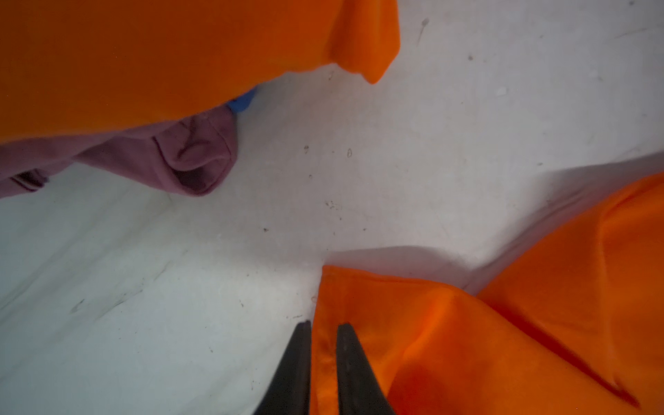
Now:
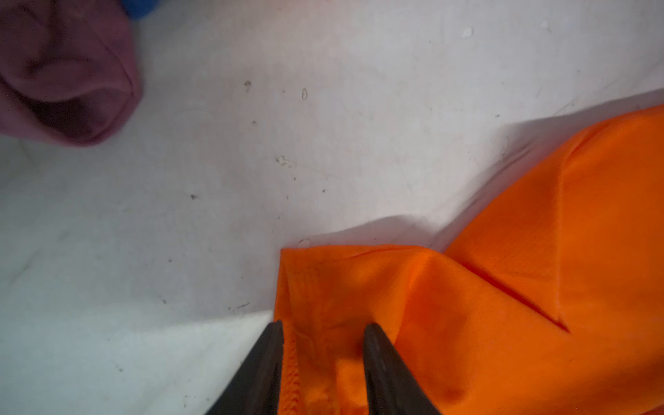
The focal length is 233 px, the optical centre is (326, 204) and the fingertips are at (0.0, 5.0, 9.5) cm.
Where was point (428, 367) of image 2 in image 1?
[457, 404]
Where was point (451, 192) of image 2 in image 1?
[488, 235]
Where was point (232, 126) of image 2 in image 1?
[294, 178]
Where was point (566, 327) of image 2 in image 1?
[632, 396]
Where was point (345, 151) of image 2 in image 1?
[383, 197]
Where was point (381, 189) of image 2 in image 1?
[416, 230]
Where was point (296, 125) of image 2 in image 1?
[342, 176]
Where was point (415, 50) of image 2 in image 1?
[448, 111]
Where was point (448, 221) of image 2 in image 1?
[487, 262]
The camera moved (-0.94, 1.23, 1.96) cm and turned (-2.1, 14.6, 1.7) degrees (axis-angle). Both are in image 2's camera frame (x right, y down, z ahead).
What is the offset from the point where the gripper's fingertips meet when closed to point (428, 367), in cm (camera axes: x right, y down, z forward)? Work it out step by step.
Match in image 1: (457, 404)
Lens distortion: small
With the camera's turn undone = (457, 404) rotated by (2.1, -14.6, -1.7) degrees = (390, 368)
Shift in x = 390 − 428 = -38 px
Pixels from centre = 390 − 326 = 64 px
Depth = (focal length × move right − pixels from centre × move ahead) / shift = (233 × (-0.94) − 64 × 1.96) / (-38) = (-219.02 − 125.44) / (-38) = -344.46 / (-38) = 9.1 cm
Right of the camera ≈ 4.0 cm
Down from the camera ≈ 5.9 cm
Offset = (right, down, depth) − fingertips = (4.0, 5.9, 9.1) − (0.0, 5.0, 9.5) = (4.0, 0.9, -0.4) cm
Is that point where the fingertips would close? maybe
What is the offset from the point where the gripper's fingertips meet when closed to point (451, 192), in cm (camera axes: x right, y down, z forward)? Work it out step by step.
Match in image 1: (488, 235)
Lens distortion: small
With the camera's turn undone = (488, 235) rotated by (2.1, -14.6, -1.7) degrees = (412, 220)
Shift in x = 412 − 451 = -39 px
Pixels from centre = 412 − 326 = 86 px
Depth = (focal length × move right − pixels from centre × move ahead) / shift = (233 × (-0.94) − 86 × 1.96) / (-39) = (-219.02 − 168.56) / (-39) = -387.58 / (-39) = 9.9 cm
Right of the camera = (x − centre x) × depth / focal length = (451 − 326) × 9.9 / 233 = 5.3 cm
Down from the camera = (y − centre y) × depth / focal length = (192 − 204) × 9.9 / 233 = -0.5 cm
Offset = (right, down, depth) − fingertips = (5.3, -0.5, 9.9) − (0.0, 5.0, 9.5) = (5.3, -5.5, 0.4) cm
Is that point where the fingertips would close? no
